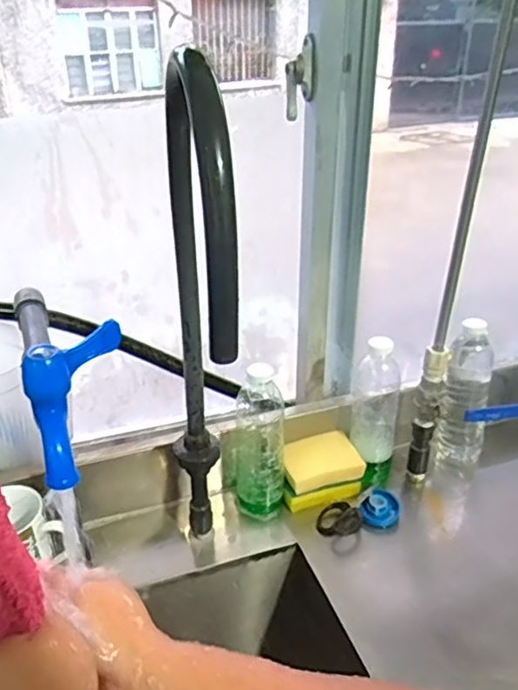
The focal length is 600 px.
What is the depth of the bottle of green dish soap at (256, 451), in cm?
76.5
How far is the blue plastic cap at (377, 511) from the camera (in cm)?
78.0
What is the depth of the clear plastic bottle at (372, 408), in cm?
80.1
